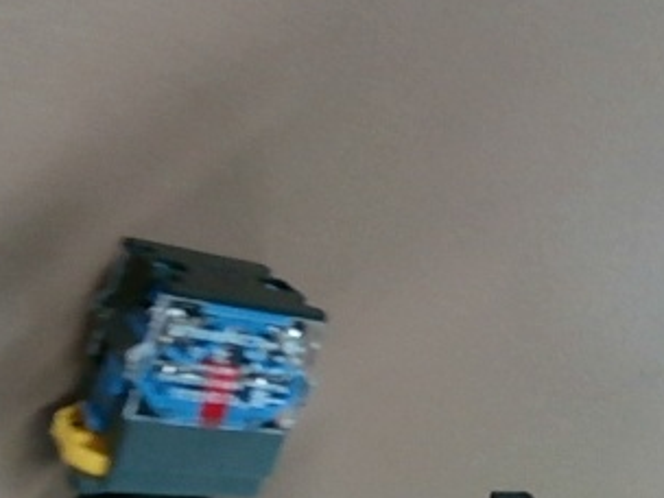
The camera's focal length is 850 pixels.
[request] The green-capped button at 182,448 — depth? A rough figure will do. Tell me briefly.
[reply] The green-capped button at 182,448 sits about 15 centimetres away.
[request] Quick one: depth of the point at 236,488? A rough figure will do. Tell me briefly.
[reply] The camera is 16 centimetres from the point at 236,488.
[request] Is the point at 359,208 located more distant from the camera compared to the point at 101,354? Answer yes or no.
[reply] Yes.
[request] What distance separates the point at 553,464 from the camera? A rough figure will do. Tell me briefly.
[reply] Around 25 centimetres.
